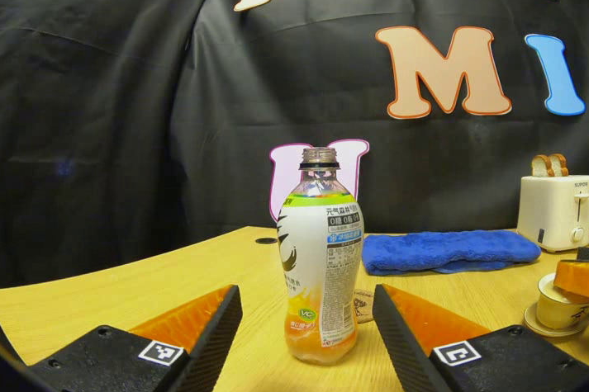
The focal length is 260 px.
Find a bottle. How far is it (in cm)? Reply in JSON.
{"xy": [319, 219], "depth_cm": 15.2}
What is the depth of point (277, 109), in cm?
74.8
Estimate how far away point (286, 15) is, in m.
0.71
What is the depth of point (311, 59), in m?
0.70
